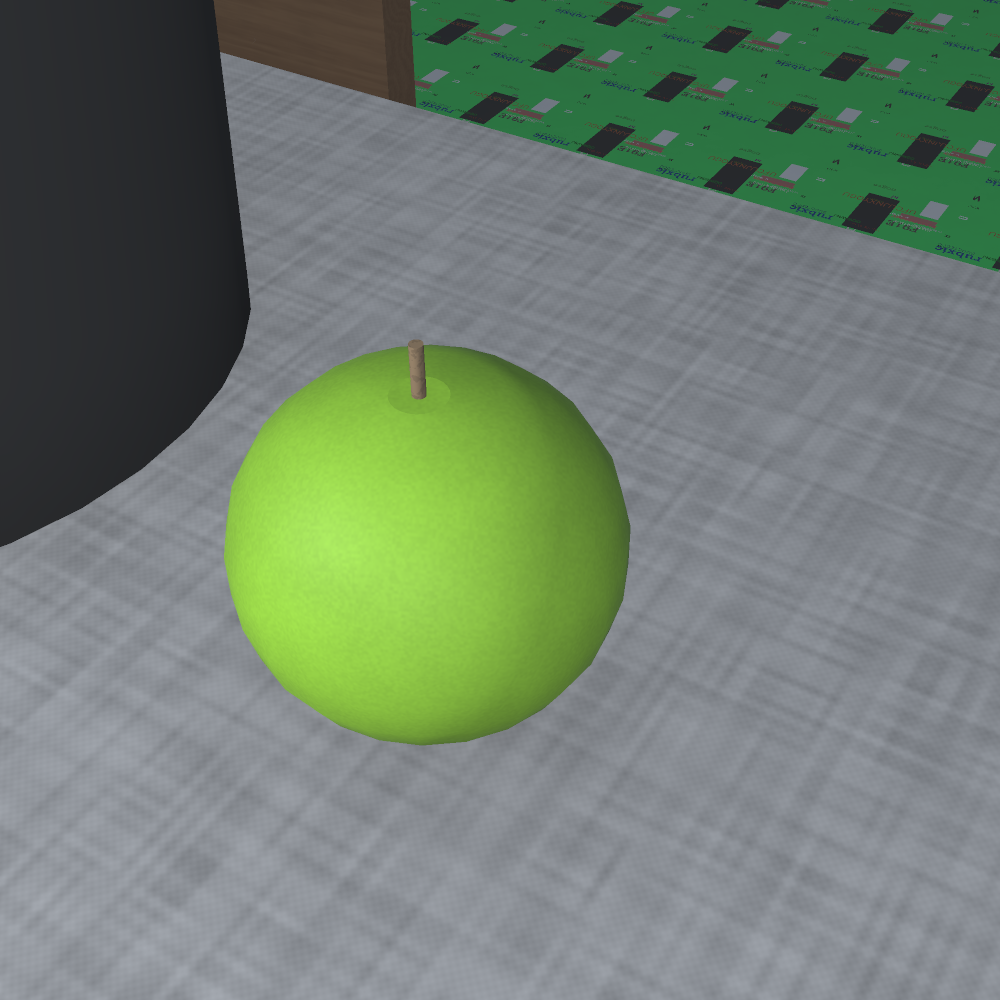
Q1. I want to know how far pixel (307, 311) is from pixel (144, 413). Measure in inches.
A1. 2.7 in

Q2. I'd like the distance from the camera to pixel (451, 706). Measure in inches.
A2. 9.1 in

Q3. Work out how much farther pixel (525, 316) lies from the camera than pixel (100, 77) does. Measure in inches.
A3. 3.8 in

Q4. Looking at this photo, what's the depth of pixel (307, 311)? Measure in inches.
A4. 14.6 in

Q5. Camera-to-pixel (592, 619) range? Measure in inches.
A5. 9.4 in

